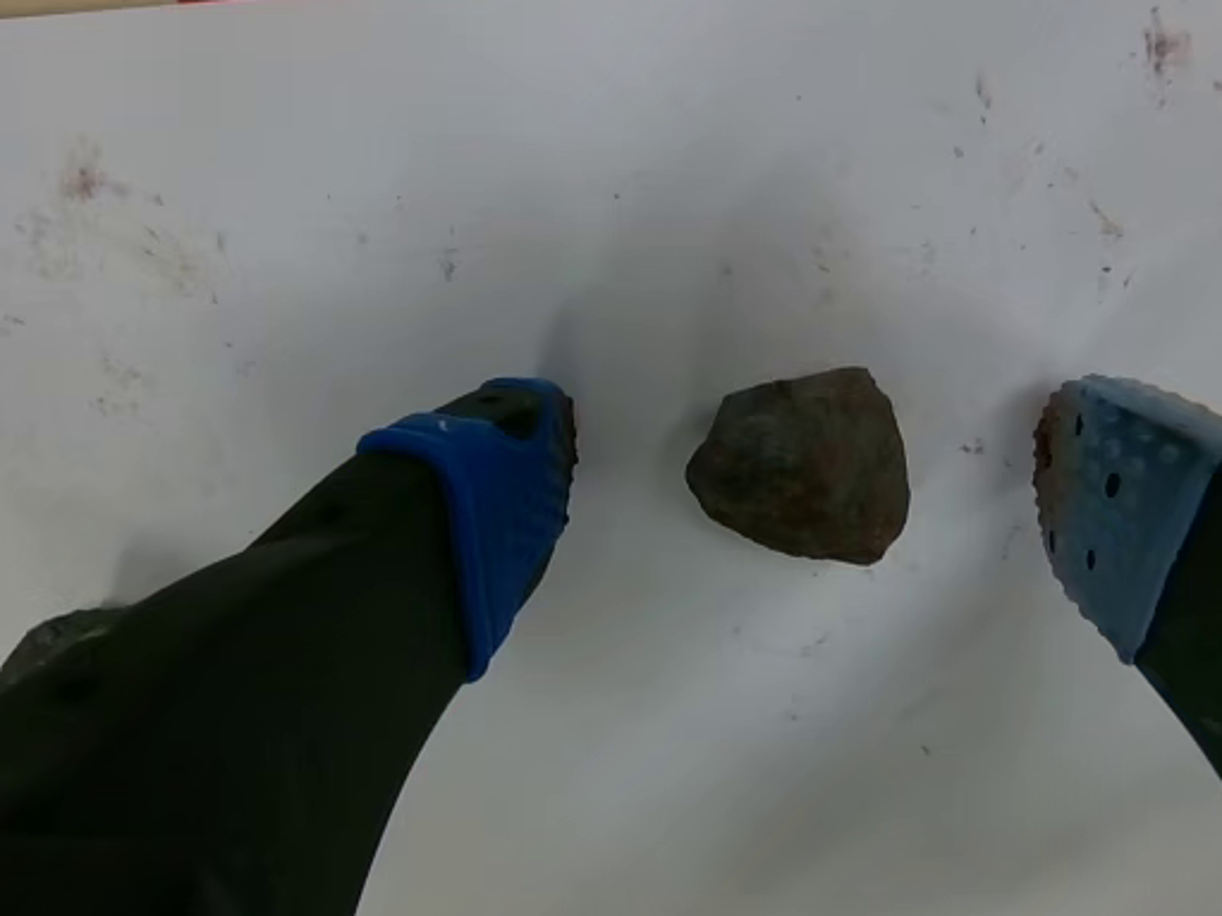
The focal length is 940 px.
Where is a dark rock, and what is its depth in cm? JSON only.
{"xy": [797, 467], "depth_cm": 9.8}
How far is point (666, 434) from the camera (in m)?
0.12
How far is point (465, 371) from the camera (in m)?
0.11
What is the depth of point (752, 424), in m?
0.10
